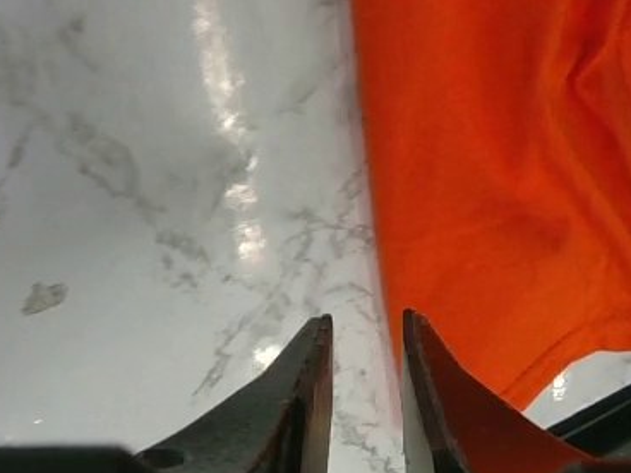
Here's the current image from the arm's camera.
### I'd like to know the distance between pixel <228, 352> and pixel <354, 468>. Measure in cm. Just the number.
7.9

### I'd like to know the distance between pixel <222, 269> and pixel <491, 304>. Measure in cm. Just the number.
9.3

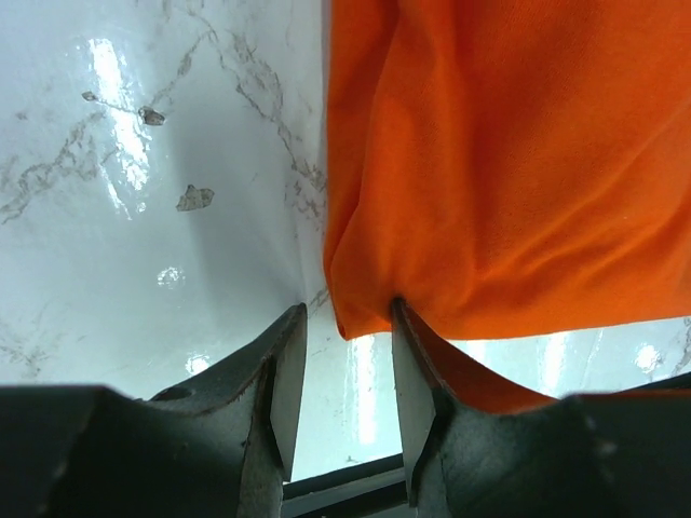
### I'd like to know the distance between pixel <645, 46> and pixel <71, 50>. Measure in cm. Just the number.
14.6

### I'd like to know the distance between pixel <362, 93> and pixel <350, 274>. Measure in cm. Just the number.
5.7

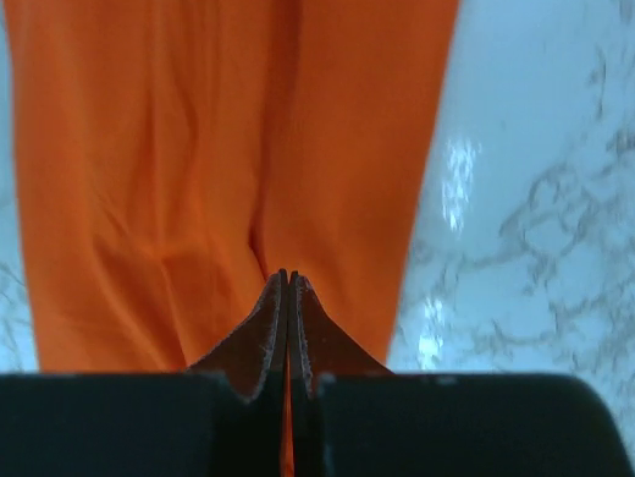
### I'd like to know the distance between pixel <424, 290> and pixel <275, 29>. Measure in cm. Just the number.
11.6

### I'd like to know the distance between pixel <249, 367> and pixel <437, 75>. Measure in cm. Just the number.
13.2

